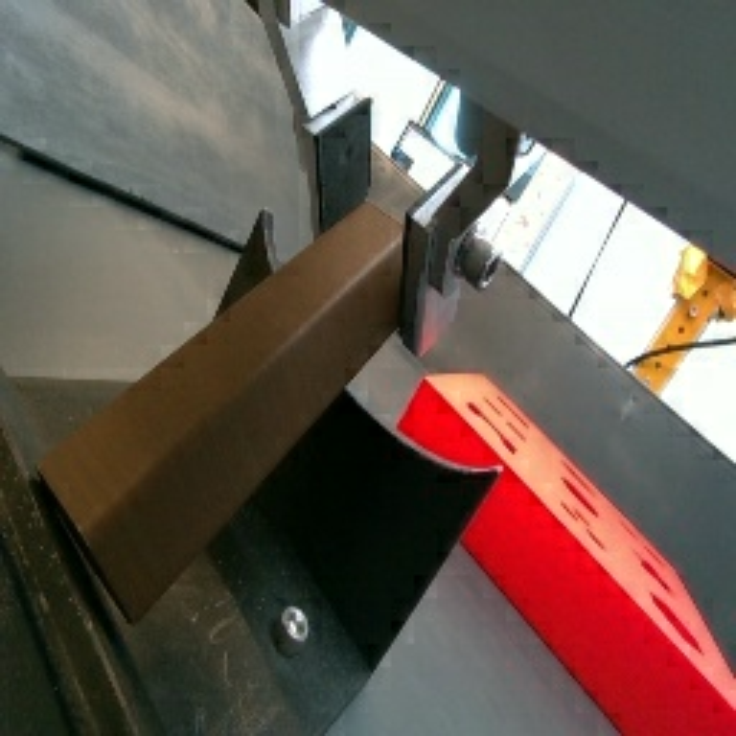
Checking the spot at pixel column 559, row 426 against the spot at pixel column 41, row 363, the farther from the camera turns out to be the spot at pixel column 559, row 426.
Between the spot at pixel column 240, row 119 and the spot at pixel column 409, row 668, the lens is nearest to the spot at pixel column 409, row 668.
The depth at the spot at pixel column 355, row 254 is 5 in.
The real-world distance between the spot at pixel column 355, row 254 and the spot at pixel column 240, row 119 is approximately 14 in.
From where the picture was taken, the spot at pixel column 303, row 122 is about 5 in away.
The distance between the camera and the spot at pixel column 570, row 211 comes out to 74 in.
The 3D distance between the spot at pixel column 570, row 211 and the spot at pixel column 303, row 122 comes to 79 in.
